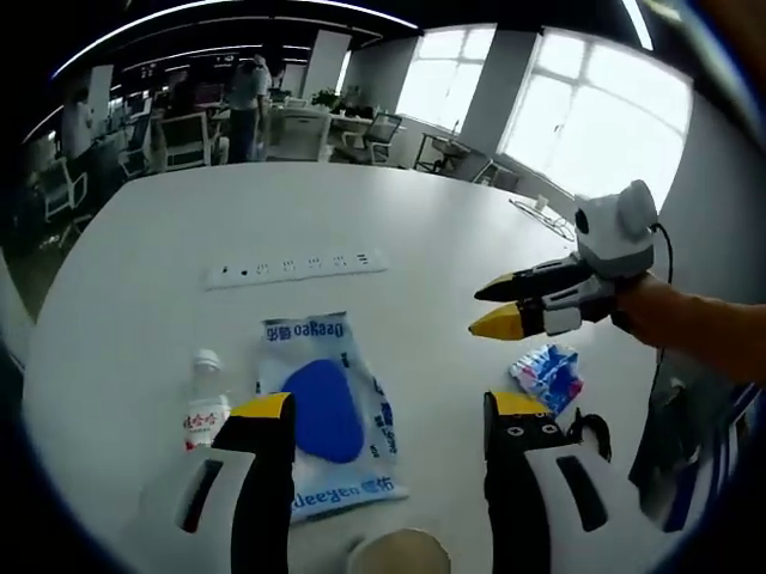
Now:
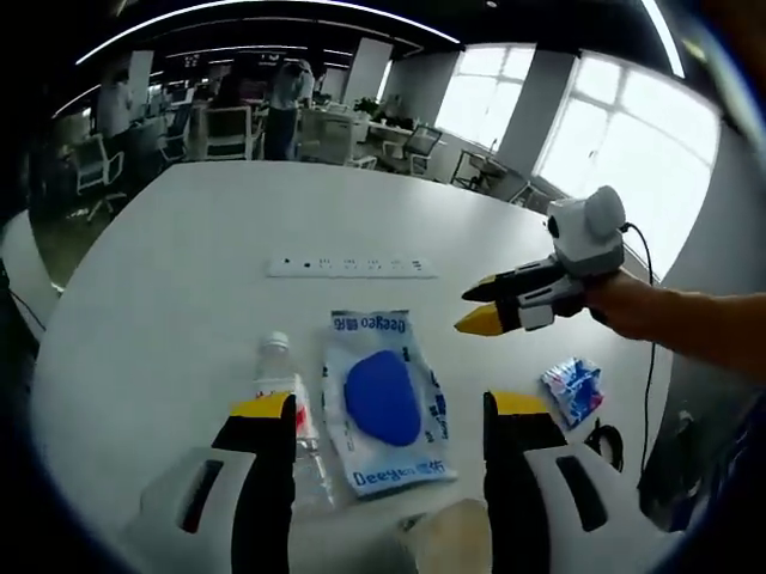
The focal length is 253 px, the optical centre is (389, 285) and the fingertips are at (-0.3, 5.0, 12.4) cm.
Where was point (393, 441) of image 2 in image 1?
[333, 458]
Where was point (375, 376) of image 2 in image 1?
[311, 387]
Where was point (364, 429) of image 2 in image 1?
[301, 447]
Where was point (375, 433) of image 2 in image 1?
[312, 450]
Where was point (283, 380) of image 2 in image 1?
[209, 402]
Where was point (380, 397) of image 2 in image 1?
[317, 410]
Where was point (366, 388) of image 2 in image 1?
[303, 401]
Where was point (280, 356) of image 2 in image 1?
[211, 375]
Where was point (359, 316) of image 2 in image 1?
[292, 323]
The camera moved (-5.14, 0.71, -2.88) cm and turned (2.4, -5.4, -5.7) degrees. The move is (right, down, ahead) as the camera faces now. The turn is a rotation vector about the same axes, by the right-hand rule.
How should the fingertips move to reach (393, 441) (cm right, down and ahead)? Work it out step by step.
Same point in image 1: (333, 458)
Lens distortion: too large to triangulate
Depth by eye ≈ 20.7 cm
Right of the camera ≈ 0.4 cm
Down from the camera ≈ 14.9 cm
Offset = (right, down, depth) − fingertips = (0.4, 14.9, 20.7) − (-0.3, 5.0, 12.4) = (0.7, 9.9, 8.3) cm
Between the fingers? no
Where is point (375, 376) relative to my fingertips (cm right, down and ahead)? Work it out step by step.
Same point in image 1: (311, 387)
Lens distortion: too large to triangulate
Depth by eye ≈ 25.7 cm
Right of the camera ≈ -1.6 cm
Down from the camera ≈ 9.7 cm
Offset = (right, down, depth) − fingertips = (-1.6, 9.7, 25.7) − (-0.3, 5.0, 12.4) = (-1.3, 4.7, 13.3) cm
Between the fingers? no
